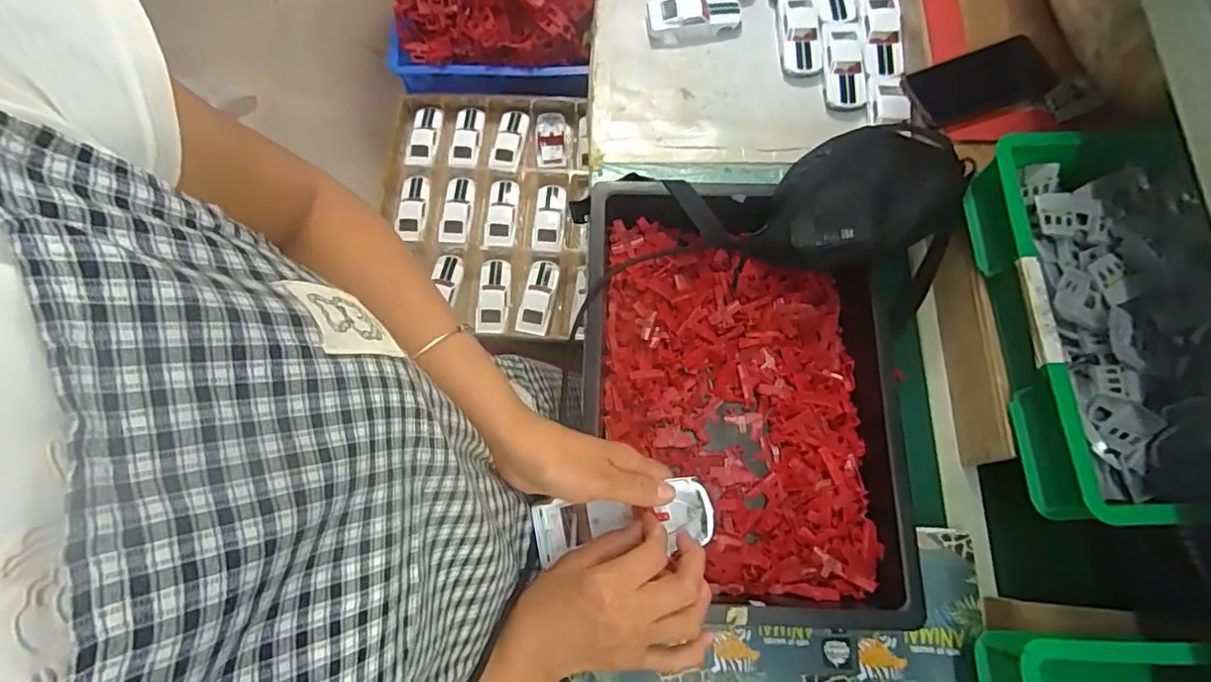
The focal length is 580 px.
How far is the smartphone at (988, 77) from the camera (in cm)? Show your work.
Opposite edges: (914, 106), (1045, 61)
Physical size across the view ≈ 15.9 cm
Size in the image = √((1045 - 914)² + (106 - 61)²) = 139 px
Depth = focal length × physical size / size in the image = 580 × 15.9 / 139 = 66.3 cm
